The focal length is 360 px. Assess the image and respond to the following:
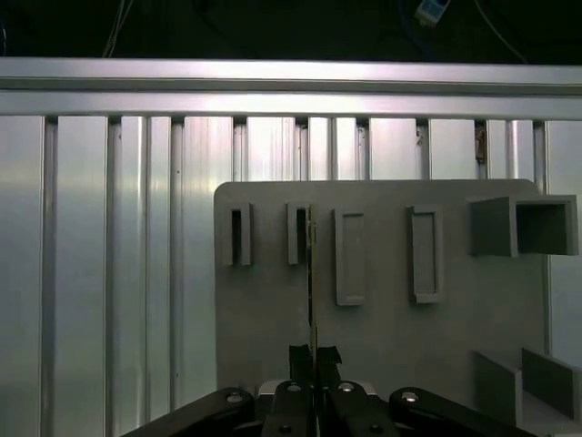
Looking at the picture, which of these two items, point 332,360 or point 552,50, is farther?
point 552,50

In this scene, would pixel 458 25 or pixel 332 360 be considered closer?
pixel 332 360

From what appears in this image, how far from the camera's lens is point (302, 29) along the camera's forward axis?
108.9 centimetres

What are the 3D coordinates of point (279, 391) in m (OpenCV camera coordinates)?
(-0.003, 0.052, 0.110)

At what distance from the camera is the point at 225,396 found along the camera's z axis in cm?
10.6

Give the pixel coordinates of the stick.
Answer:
[311, 264]

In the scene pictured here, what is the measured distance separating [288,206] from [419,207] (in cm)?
7.9

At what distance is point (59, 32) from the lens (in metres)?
1.07

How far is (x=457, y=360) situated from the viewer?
0.737 ft

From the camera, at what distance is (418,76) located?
0.24 m

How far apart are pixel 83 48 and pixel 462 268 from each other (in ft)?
4.08

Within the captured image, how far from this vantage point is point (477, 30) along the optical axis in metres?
1.11

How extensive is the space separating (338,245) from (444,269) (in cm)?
7.1

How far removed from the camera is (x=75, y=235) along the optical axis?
226 millimetres

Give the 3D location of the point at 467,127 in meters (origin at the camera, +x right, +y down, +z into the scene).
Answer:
(0.118, -0.064, 0.237)

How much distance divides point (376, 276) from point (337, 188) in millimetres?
60

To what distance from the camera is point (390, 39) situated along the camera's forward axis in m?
1.10

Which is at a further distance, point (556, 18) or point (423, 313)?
point (556, 18)
